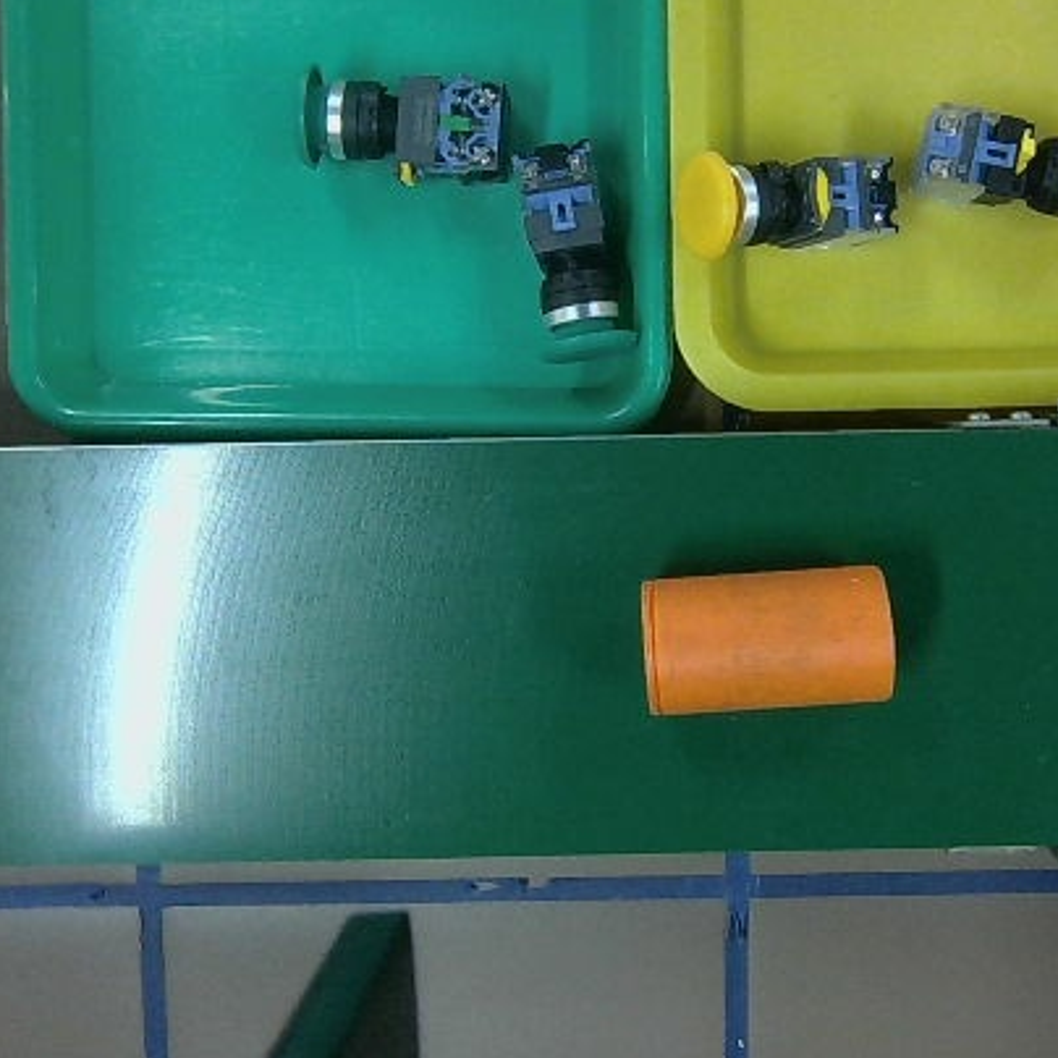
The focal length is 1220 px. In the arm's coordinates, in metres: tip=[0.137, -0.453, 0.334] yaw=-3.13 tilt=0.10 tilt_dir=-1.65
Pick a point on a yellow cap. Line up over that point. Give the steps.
Yellow cap: pixel (708, 192)
Spot straight below the gripper: (720, 662)
Error right in the picture ≈ 0.001 m
Error up in the picture ≈ 0.162 m
Picture right, in the arm's axes = (cos(yaw), sin(yaw)) = (cos(-3.13), sin(-3.13)) = (-1.000, -0.012)
Picture up, in the arm's axes = (-sin(yaw), cos(yaw)) = (0.012, -1.000)
Move = error right × picture right + error up × picture up = 0.001 × (-1.000, -0.012) + 0.162 × (0.012, -1.000) = (0.001, -0.162) m
Target = tip + move = (0.137, -0.453) + (0.001, -0.162) = (0.138, -0.615) m
Distance to move = √(0.001² + (-0.162)²) = 0.162 m
Lined up before moving (within 0.02 m)? 0.162 ≥ 0.02, so no
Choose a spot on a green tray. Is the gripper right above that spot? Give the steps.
Green tray: pixel (205, 284)
Spot straight below the gripper: (720, 662)
Error right in the picture ≈ -0.199 m
Error up in the picture ≈ 0.141 m
Picture right, in the arm's axes = (cos(yaw), sin(yaw)) = (cos(-3.13), sin(-3.13)) = (-1.000, -0.012)
Picture up, in the arm's axes = (-sin(yaw), cos(yaw)) = (0.012, -1.000)
Move = error right × picture right + error up × picture up = -0.199 × (-1.000, -0.012) + 0.141 × (0.012, -1.000) = (0.201, -0.139) m
Target = tip + move = (0.137, -0.453) + (0.201, -0.139) = (0.338, -0.592) m
Distance to move = √(0.201² + (-0.139)²) = 0.244 m
Lined up (within 0.02 m)? 0.244 ≥ 0.02, so no
